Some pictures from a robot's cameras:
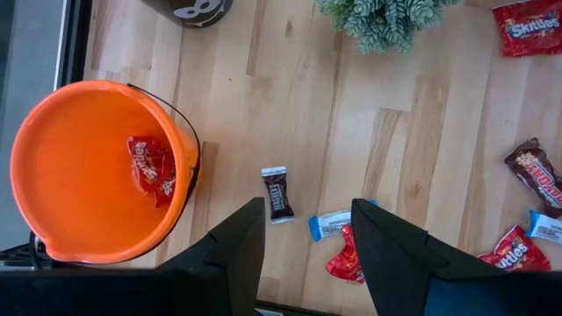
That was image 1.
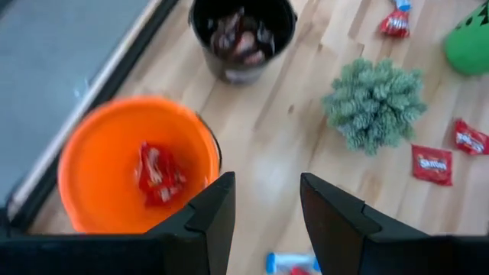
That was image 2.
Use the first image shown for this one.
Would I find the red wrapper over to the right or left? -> right
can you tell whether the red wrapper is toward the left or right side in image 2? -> left
